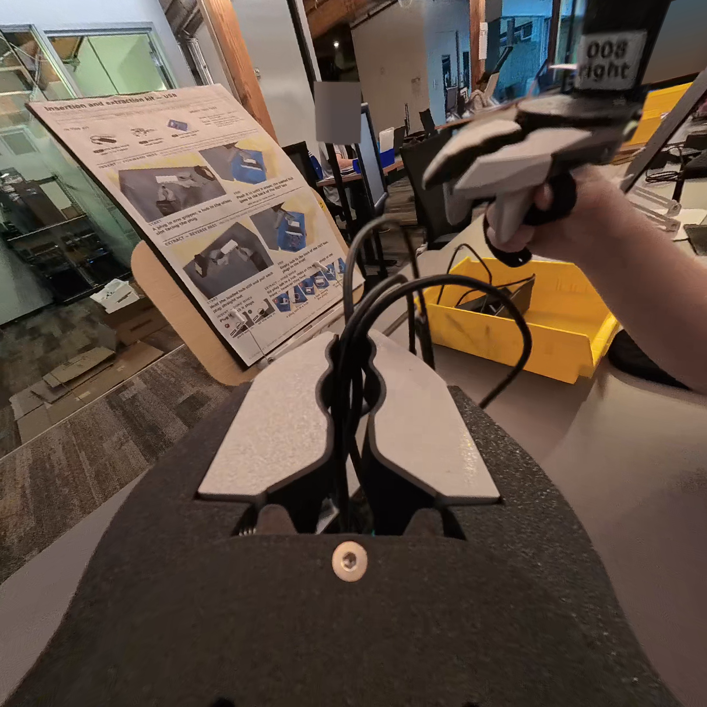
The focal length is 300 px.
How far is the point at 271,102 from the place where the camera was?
4.47 meters

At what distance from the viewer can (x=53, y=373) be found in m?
2.72

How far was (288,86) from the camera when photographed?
4588 mm

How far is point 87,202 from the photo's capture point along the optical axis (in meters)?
4.79

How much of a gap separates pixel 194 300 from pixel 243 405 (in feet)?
1.27

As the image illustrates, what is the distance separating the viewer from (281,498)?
0.214ft

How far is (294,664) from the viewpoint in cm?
3.9

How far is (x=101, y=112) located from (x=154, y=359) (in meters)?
2.57

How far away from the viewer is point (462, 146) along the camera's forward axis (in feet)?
0.62

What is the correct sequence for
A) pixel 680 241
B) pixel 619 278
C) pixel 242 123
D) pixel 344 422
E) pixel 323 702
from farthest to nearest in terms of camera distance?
pixel 680 241, pixel 242 123, pixel 619 278, pixel 344 422, pixel 323 702

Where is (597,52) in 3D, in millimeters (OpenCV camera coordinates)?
(161, -199, 196)

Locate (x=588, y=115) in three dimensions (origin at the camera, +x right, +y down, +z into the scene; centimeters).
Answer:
(14.8, -14.9, 18.6)

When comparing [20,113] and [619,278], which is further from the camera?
[20,113]

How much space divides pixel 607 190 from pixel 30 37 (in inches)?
174.75

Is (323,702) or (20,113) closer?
(323,702)

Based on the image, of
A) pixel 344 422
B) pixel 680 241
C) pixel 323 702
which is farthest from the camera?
pixel 680 241

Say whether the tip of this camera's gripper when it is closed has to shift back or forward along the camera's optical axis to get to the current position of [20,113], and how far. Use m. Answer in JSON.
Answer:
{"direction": "forward", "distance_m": 3.300}

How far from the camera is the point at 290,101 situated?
466.5 cm

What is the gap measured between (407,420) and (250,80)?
134.06 inches

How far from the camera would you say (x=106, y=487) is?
1520 millimetres

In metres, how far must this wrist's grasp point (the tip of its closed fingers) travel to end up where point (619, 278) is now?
0.28

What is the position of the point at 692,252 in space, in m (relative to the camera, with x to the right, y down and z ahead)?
(0.805, -0.240, 0.704)

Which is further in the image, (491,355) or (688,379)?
(491,355)

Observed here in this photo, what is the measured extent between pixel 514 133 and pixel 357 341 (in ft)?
0.64

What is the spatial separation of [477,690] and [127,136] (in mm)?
607

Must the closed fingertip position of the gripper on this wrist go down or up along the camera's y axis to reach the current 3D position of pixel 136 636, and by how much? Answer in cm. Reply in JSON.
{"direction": "down", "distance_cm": 4.8}

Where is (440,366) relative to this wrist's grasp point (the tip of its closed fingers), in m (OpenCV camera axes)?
(0.165, 0.034, 0.417)
